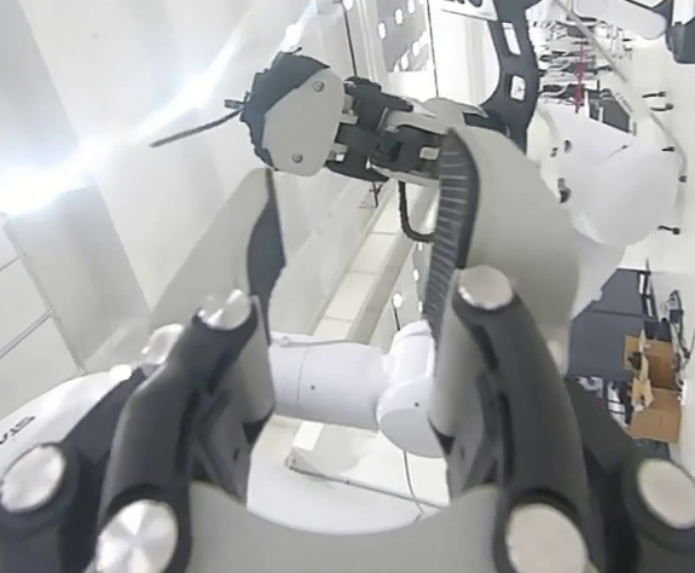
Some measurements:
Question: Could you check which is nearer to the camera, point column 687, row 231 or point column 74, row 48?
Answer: point column 687, row 231

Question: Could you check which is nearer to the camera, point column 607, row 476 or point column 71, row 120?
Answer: point column 607, row 476

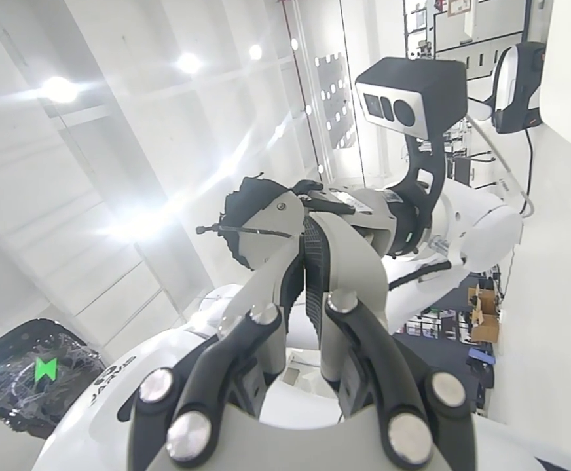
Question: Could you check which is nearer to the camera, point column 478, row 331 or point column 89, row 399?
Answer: point column 89, row 399

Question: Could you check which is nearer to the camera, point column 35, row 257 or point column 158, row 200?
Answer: point column 35, row 257

